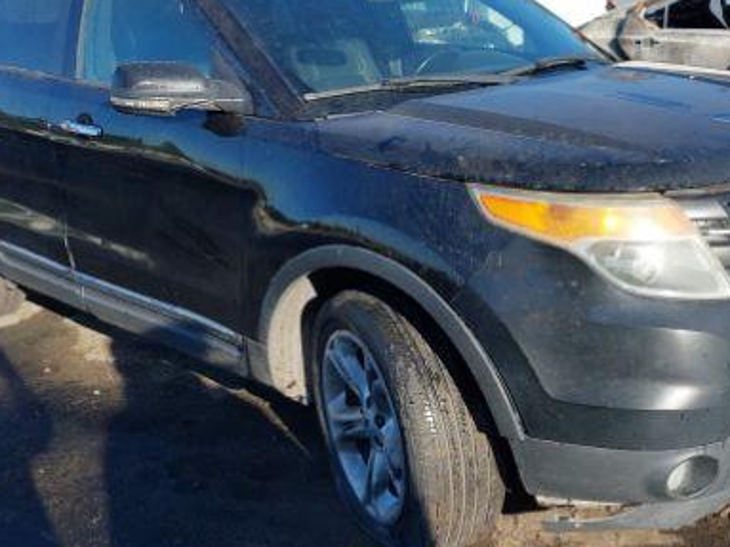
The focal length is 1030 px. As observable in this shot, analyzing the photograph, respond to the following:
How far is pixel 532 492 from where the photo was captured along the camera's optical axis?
2775mm

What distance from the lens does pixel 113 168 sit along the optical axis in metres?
3.80

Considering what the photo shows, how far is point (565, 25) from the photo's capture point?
13.8 feet

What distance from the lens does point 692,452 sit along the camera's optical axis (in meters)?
2.55

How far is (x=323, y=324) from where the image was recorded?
3.18 m

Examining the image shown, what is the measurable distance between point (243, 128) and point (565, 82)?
3.56ft

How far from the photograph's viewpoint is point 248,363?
3.49 metres

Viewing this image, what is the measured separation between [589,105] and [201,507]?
1863 mm

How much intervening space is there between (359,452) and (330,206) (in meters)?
0.84

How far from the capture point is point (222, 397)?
173 inches

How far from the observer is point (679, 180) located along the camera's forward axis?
2531mm

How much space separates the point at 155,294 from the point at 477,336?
5.11 ft

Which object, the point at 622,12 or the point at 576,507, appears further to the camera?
the point at 622,12

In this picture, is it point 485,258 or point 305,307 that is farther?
point 305,307

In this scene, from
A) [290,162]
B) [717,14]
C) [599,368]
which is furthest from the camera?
[717,14]

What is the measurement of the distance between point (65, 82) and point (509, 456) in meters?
2.32

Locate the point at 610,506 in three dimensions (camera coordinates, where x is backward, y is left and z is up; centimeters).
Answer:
(-289, -70, -66)

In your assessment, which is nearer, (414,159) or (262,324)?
(414,159)

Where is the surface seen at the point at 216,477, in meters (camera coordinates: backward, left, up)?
(-3.75, 0.53, -0.73)

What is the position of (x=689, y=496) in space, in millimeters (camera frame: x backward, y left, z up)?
(-2619, -836, -576)

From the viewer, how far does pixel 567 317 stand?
252cm

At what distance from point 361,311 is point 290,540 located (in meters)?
0.84

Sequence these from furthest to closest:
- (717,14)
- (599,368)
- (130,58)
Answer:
(717,14)
(130,58)
(599,368)
